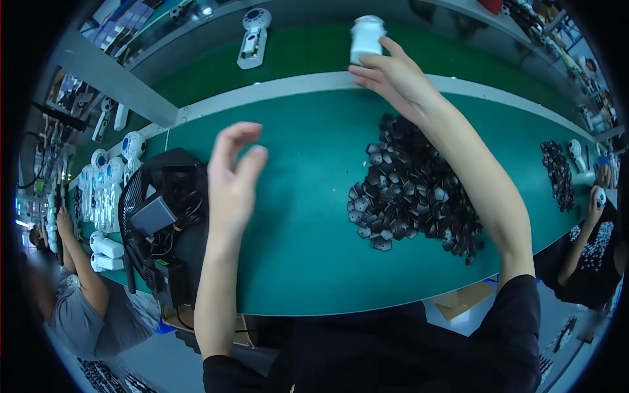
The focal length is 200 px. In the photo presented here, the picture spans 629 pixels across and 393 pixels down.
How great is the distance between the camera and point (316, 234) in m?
0.277

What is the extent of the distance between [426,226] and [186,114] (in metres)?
0.470

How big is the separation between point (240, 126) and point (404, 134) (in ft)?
0.729

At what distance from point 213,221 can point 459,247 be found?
343mm

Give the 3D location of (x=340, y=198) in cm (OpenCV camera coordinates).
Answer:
(1.8, -0.2, 27.8)

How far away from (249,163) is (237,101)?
7.86 inches

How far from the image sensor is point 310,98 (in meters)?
0.294

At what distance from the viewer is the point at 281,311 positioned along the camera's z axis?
0.885 ft

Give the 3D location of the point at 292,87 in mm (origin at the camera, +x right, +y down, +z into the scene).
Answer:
(-58, -188, 298)

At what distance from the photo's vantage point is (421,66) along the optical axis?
0.987ft

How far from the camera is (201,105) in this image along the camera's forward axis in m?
0.303

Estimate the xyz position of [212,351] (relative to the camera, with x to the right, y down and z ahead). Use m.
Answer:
(-0.174, 0.230, 0.203)

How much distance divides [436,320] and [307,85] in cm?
92.6

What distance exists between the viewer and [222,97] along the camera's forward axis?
0.999 feet

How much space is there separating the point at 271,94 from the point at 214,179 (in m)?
0.199

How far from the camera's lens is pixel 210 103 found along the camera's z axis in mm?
303

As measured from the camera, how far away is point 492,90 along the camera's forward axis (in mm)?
294

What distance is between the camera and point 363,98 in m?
0.291
